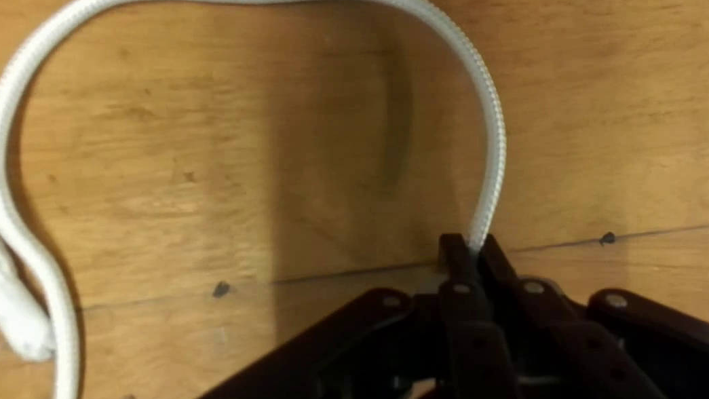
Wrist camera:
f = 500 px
(1) What's the distance to the spot at column 296, row 224 from the camera position? Measure in millimeters. A rough figure will do. Format: JSON
Solution: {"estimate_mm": 178}
(2) how far apart the spot at column 332, row 224 and the spot at column 309, row 251
Measure in millimeters. A rough figure will do. Format: JSON
Solution: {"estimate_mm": 12}
(3) Looking at this photo, what's the depth of the spot at column 381, row 146? Measure in millimeters. A rough figure will do. Format: JSON
Solution: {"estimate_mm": 180}
(4) For this image, is the spot at column 396, row 242 less than 80 mm away from the camera? Format: JSON
Solution: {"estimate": false}
(5) Estimate depth: the spot at column 309, row 251. Measure in millimeters. A rough figure will do. Format: JSON
Solution: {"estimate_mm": 178}
(6) What's the range from the camera to the spot at column 332, row 224? Measure in millimeters. A rough figure will do. Format: JSON
Solution: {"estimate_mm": 179}
(7) What's the z-distance of the spot at column 481, row 61 from the camera? Measure in millimeters. A rough figure will do. Format: JSON
Solution: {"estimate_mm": 172}
